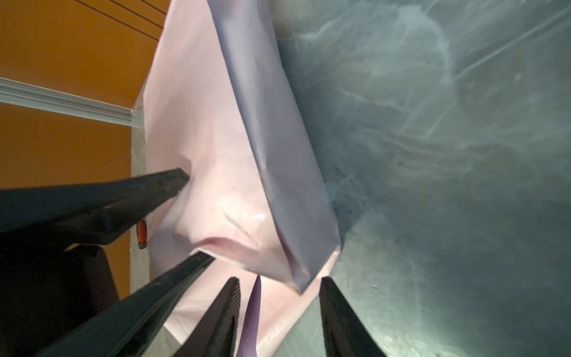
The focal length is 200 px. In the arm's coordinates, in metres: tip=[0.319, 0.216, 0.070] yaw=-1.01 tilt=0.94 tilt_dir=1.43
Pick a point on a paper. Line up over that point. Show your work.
Paper: pixel (216, 139)
Going straight down, the gripper lands at: (337, 258)
Gap right in the picture: about -0.018 m
Gap up in the picture: about 0.066 m
Picture right, in the arm's axes = (cos(yaw), sin(yaw)) = (cos(-1.01), sin(-1.01)) = (0.532, -0.847)
Picture up, in the arm's axes = (-sin(yaw), cos(yaw)) = (0.847, 0.532)
Move = gap right * picture right + gap up * picture up = -0.018 * (0.532, -0.847) + 0.066 * (0.847, 0.532) = (0.046, 0.050) m
Goal = tip + move = (0.319, 0.216) + (0.046, 0.050) = (0.365, 0.266) m
Length of the move = sqrt(0.046^2 + 0.050^2) = 0.068 m
Lined up already (within 0.02 m)? 0.068 >= 0.02, so no
